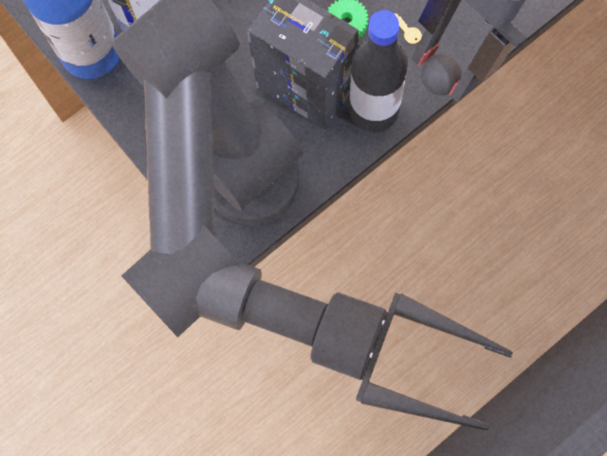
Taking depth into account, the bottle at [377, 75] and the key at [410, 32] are 20.1 centimeters apart.
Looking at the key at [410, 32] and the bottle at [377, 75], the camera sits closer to the bottle.
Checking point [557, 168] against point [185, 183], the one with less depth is point [185, 183].
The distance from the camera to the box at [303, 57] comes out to 109.7 centimeters.
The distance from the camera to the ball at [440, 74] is 105.5 centimeters.
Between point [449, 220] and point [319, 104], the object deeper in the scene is point [449, 220].
